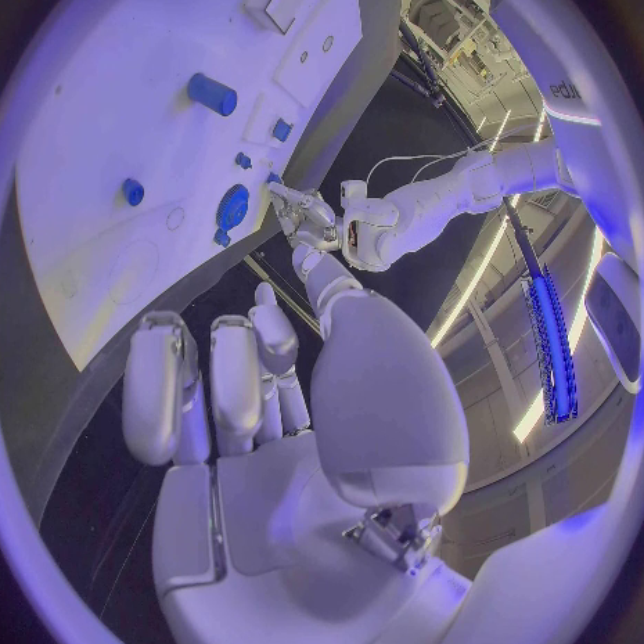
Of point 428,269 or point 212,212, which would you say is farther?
point 428,269

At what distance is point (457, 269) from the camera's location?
113.9 centimetres

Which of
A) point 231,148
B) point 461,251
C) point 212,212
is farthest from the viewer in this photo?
point 461,251

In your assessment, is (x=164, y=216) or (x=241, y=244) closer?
(x=164, y=216)

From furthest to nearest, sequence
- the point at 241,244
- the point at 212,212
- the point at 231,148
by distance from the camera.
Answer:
the point at 241,244, the point at 212,212, the point at 231,148

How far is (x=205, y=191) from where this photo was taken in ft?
0.56

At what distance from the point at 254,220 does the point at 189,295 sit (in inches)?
7.12

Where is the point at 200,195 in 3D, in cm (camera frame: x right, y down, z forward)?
(-13.7, -11.6, 16.7)

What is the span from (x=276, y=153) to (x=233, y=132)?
0.13 m

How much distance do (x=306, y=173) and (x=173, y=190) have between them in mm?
436

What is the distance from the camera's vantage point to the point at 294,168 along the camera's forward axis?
0.37 metres

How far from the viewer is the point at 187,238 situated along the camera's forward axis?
0.617 ft

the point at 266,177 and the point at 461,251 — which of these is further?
the point at 461,251

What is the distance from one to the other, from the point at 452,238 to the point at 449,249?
0.223 feet

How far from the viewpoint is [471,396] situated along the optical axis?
2.12 m

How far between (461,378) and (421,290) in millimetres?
1856

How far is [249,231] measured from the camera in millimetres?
371

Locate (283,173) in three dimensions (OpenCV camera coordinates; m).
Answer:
(-0.078, -0.247, 0.338)

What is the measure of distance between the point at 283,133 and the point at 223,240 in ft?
0.50

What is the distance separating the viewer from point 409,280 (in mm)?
1172

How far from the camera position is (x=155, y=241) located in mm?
138

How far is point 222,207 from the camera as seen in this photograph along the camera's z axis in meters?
0.21

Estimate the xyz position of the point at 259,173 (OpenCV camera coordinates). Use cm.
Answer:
(-10.0, -19.5, 25.9)
